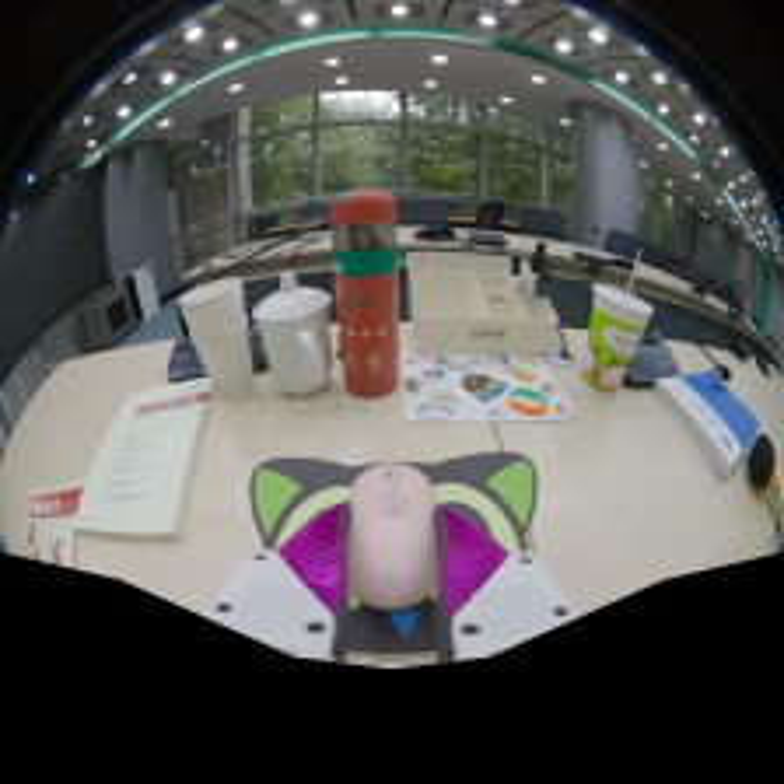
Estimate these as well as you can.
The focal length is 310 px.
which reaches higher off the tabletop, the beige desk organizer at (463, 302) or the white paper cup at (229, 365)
beige desk organizer
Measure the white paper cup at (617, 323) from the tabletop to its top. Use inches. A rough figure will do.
5
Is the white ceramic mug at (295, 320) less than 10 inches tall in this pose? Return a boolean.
true
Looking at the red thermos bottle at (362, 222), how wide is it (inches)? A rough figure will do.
2
